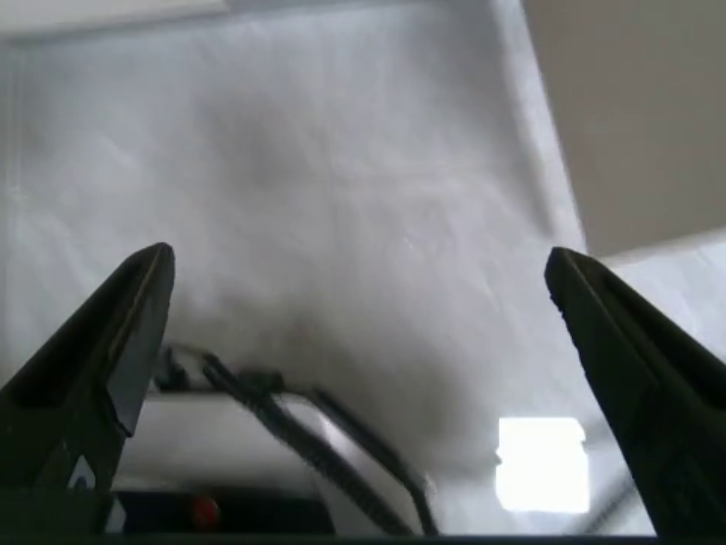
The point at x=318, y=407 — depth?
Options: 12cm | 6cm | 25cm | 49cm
49cm
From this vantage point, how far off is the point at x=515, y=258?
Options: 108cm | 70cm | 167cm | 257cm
70cm
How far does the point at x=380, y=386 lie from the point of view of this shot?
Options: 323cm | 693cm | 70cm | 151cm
70cm
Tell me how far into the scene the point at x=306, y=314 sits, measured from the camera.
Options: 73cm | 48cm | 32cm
73cm
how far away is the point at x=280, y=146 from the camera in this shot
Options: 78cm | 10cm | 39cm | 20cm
78cm
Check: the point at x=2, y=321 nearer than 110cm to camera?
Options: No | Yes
Yes
